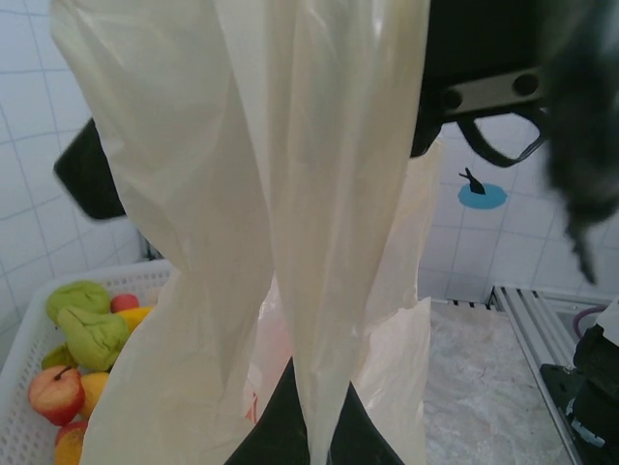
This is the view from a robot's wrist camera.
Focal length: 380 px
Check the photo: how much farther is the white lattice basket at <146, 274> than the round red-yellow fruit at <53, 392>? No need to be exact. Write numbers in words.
twenty centimetres
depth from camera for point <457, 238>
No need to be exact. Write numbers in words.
seventy-two centimetres
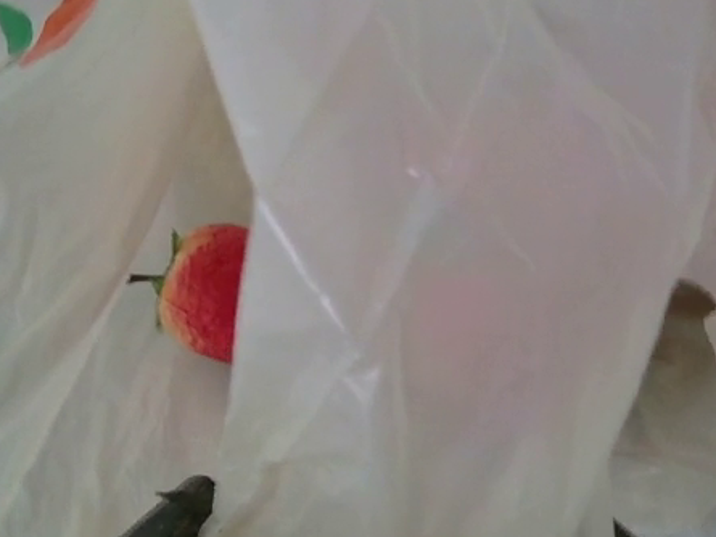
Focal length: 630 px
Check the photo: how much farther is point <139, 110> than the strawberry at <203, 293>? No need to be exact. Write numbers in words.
ten centimetres
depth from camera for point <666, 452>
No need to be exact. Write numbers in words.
twenty centimetres
